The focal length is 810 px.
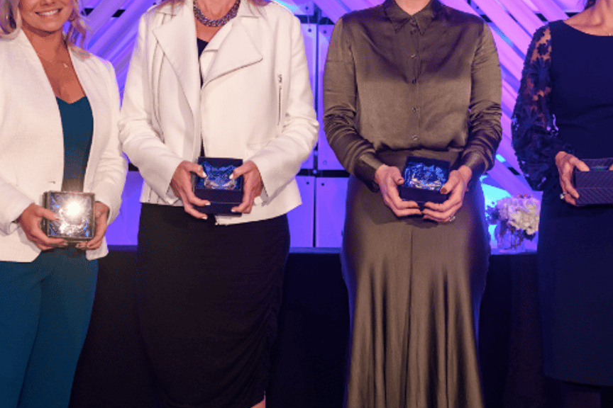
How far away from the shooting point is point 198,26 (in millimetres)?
2333

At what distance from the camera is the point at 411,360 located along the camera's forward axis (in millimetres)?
2286

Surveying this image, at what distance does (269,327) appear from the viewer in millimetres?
2353

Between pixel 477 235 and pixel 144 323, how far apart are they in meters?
0.97

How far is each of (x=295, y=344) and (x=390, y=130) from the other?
1018mm

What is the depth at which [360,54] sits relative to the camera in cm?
236

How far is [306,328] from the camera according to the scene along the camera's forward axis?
2993 millimetres

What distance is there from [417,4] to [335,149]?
1.64 ft

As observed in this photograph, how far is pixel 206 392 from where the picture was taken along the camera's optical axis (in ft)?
7.54

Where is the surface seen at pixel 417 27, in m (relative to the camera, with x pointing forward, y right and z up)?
(2.35, 0.32, 0.52)

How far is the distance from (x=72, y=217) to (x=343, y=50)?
91 centimetres

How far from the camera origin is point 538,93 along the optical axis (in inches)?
94.2

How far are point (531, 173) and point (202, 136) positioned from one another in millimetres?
944

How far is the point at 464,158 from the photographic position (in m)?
2.28

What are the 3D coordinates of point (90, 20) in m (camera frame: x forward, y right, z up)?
(3.19, -0.86, 0.73)

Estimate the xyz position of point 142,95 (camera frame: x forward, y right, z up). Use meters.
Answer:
(2.35, -0.48, 0.32)

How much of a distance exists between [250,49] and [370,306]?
800mm

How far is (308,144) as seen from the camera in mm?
2320
